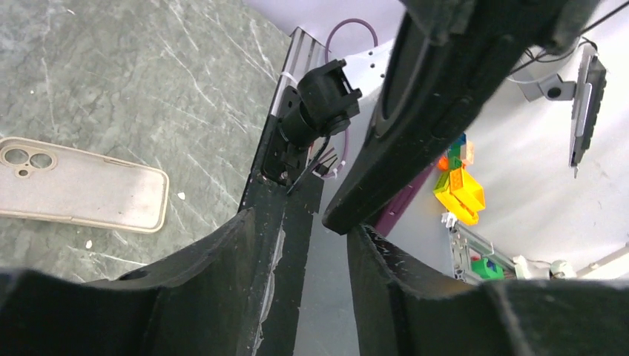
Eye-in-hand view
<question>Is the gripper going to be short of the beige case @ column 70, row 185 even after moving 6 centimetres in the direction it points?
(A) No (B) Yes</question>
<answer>(B) Yes</answer>
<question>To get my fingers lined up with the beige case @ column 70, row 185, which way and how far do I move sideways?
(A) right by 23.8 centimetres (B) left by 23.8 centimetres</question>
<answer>(B) left by 23.8 centimetres</answer>
